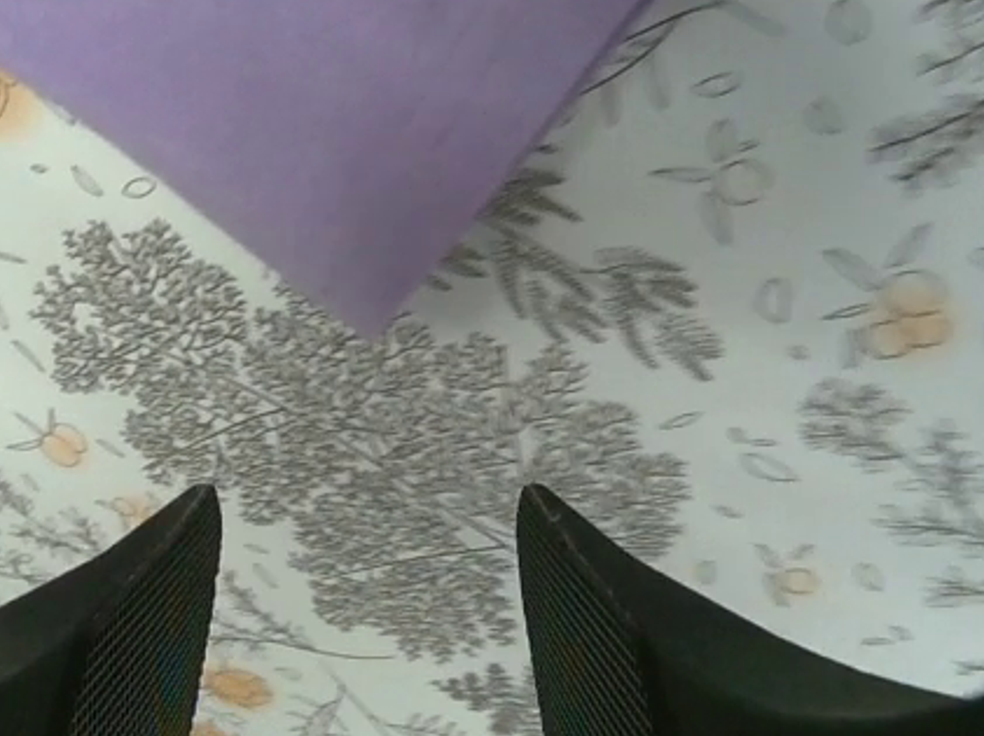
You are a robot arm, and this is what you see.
Question: lateral delta fingertips to the lavender cloth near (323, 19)
In centimetres, please. Format: JSON Positive means left.
Answer: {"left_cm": 0.8}

Question: Depth of the lavender cloth from the viewer in centimetres? Format: JSON
Answer: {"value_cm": 16.2}

